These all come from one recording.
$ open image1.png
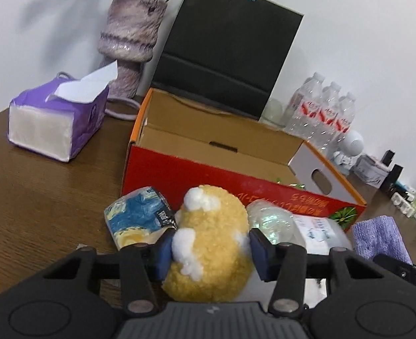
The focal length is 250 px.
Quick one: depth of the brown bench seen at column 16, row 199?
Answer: 19.1 centimeters
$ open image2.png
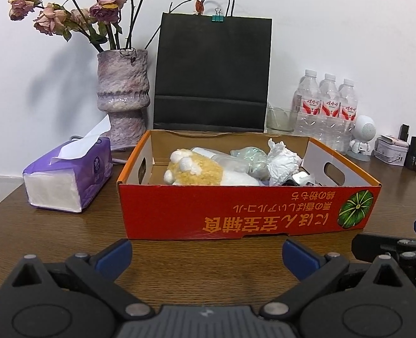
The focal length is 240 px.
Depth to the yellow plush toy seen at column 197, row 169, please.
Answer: 25.8 centimeters
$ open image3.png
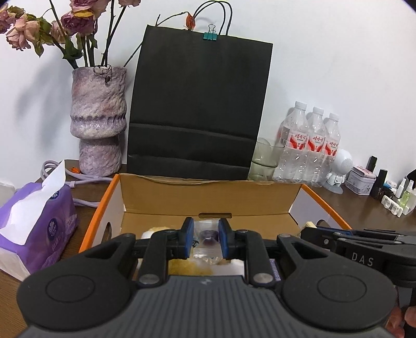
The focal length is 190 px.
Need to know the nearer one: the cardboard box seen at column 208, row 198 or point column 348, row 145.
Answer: The cardboard box seen at column 208, row 198
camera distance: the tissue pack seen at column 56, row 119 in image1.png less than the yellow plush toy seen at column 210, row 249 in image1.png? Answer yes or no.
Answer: No
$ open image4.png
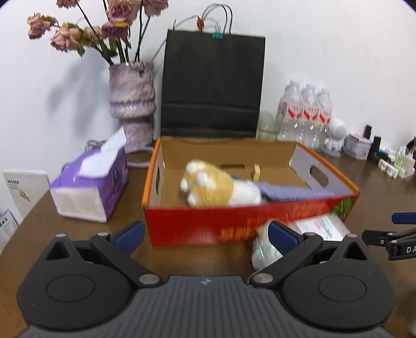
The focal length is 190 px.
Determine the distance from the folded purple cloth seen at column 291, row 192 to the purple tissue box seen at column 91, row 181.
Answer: 27.3 centimeters
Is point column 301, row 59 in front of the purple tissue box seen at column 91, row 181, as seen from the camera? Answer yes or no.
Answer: No
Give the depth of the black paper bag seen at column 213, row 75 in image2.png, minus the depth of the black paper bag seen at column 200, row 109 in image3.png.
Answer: 14.3 centimeters
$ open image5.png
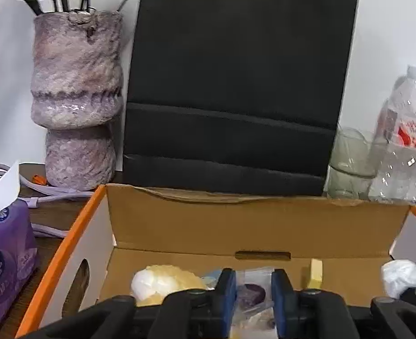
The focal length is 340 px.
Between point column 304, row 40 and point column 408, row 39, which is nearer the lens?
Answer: Point column 304, row 40
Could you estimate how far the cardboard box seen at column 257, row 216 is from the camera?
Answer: 31.8 centimeters
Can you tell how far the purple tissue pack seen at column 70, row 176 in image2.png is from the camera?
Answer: 26.4 centimeters
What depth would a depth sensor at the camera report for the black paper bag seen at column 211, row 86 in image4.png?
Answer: 44.8 centimeters
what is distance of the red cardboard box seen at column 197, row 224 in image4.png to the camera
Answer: 21.5 centimeters
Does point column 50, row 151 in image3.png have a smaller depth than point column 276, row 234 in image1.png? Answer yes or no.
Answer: No
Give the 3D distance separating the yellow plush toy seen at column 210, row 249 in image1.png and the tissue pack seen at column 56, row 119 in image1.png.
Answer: 22.8 centimeters
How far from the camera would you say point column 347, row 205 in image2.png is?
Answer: 25.5 centimeters
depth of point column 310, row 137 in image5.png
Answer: 38.1 centimeters
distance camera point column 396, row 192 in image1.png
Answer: 67.8 centimeters
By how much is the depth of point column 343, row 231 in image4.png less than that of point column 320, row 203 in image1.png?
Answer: 7.6 centimeters
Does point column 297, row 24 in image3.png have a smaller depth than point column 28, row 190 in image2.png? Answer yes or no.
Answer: No
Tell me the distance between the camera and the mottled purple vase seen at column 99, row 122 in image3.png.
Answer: 33.2 centimeters
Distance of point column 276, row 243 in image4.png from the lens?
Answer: 12.0 centimeters
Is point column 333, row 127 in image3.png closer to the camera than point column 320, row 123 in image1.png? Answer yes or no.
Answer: Yes
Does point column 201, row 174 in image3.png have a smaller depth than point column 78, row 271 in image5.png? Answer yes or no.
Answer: No
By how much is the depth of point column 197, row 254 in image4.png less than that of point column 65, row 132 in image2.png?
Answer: 41.9 centimeters
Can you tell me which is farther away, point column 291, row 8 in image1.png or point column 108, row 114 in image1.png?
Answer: Point column 291, row 8 in image1.png
